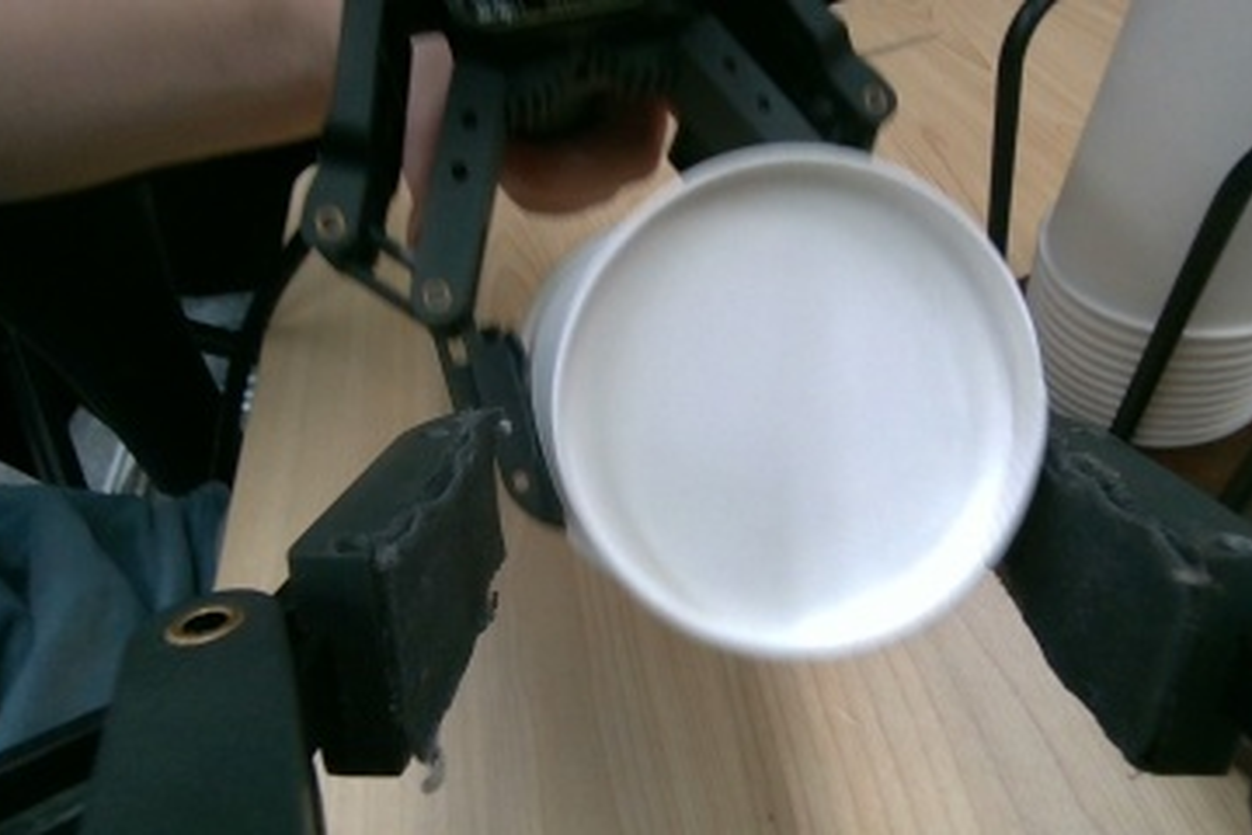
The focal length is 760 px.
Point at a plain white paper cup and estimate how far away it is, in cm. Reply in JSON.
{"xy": [791, 384], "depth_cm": 10.6}
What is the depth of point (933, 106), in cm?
39.4
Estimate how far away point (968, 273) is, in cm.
8.5
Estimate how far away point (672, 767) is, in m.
0.212
